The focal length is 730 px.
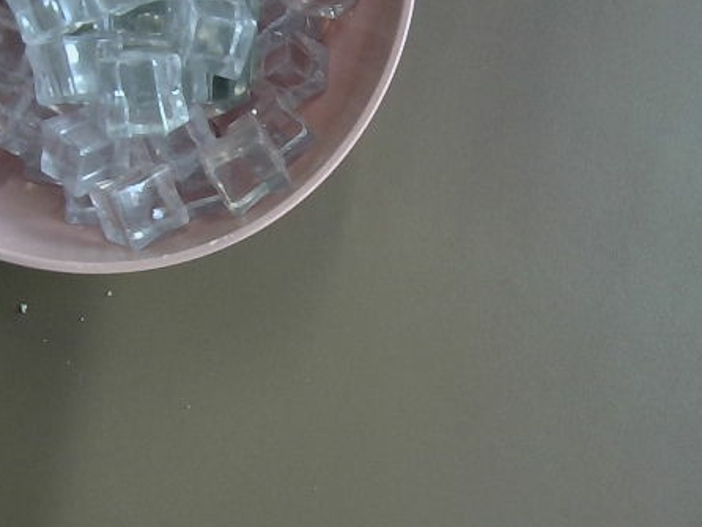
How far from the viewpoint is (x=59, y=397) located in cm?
31.7

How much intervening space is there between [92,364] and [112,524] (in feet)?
0.245

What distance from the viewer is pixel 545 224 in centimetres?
34.3

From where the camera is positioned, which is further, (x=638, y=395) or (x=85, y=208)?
(x=638, y=395)

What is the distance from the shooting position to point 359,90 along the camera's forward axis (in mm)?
248

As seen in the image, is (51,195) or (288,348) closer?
(51,195)

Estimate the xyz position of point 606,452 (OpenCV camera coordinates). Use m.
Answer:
(0.122, 0.091, 0.356)

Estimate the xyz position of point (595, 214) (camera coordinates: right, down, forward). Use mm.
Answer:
(113, -23, 346)

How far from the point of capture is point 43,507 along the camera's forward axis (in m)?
0.319

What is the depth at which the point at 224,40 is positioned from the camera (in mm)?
226

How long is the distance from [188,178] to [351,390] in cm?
13.6

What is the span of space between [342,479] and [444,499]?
50mm

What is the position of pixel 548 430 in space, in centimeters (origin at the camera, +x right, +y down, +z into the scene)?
(9.3, 7.9, 35.1)

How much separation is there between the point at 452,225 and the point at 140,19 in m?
0.167

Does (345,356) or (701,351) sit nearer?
(345,356)

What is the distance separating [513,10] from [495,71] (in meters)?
0.028

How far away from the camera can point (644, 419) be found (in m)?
0.358

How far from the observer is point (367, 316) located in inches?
13.17

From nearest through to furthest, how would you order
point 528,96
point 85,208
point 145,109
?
point 145,109
point 85,208
point 528,96

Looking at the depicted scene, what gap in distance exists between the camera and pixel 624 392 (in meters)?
0.355

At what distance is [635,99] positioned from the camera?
1.130 ft

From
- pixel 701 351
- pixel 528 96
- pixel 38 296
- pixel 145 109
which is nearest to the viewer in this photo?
pixel 145 109

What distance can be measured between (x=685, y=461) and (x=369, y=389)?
160mm
